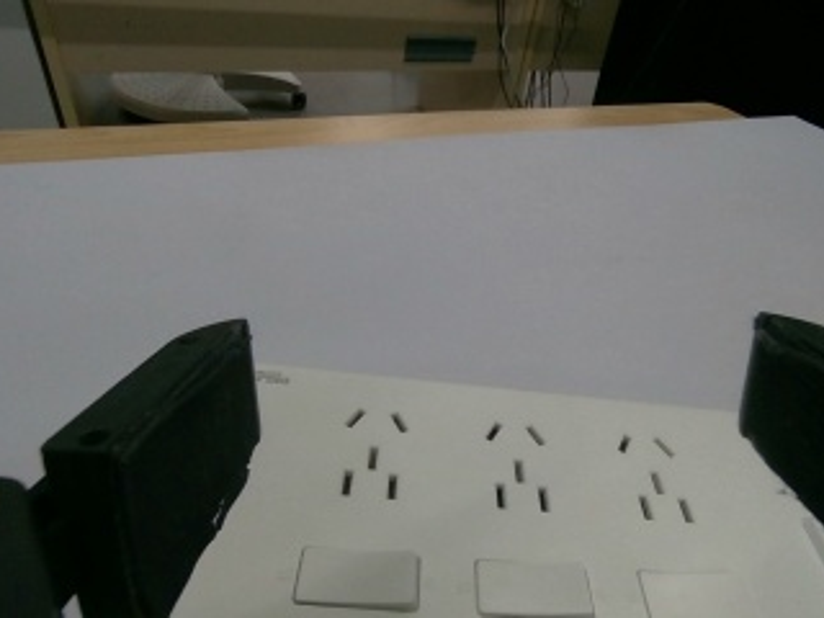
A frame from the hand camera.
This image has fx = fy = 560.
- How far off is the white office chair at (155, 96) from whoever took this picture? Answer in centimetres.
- 153.5 centimetres.
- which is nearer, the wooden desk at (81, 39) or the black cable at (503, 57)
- Closer: the wooden desk
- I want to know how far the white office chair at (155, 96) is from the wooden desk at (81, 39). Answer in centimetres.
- Just about 41.4 centimetres.
